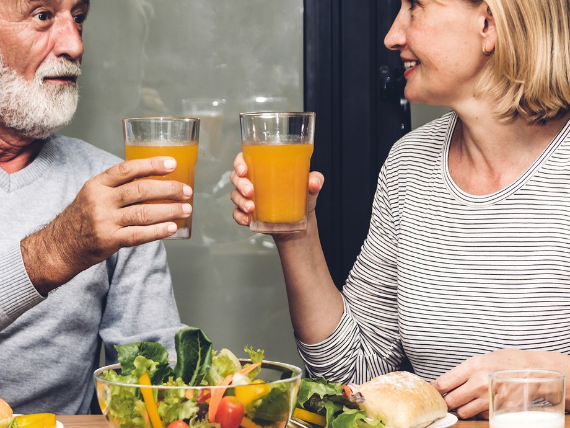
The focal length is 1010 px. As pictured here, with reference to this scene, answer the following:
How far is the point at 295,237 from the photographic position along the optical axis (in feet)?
6.33

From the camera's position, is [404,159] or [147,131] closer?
[147,131]

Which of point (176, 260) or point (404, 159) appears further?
point (176, 260)

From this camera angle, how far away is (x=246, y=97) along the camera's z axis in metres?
2.71

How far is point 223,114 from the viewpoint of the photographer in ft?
8.90

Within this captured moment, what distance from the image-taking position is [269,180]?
1550 mm

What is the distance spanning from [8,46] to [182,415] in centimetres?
122

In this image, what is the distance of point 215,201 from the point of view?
8.94 feet

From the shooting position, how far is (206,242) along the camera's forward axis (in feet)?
8.94

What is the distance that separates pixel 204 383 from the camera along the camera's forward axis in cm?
123

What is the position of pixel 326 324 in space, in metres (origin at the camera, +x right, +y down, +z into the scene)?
(0.08, 0.21, 1.97)

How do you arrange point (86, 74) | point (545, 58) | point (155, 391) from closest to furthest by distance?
point (155, 391), point (545, 58), point (86, 74)

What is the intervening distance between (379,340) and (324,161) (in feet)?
2.33

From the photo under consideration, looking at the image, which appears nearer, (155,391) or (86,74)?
(155,391)

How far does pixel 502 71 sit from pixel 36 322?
1.03 meters

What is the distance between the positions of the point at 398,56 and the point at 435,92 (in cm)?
66

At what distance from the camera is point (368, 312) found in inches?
83.3

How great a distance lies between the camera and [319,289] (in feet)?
6.39

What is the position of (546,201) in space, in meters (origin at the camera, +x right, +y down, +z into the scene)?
(0.49, -0.02, 1.91)

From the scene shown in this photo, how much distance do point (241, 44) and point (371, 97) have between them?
1.23 ft

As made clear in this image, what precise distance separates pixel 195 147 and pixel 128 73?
1250 millimetres

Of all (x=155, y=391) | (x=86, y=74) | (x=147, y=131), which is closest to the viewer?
(x=155, y=391)

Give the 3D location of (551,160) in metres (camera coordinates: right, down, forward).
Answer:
(0.51, -0.10, 1.94)
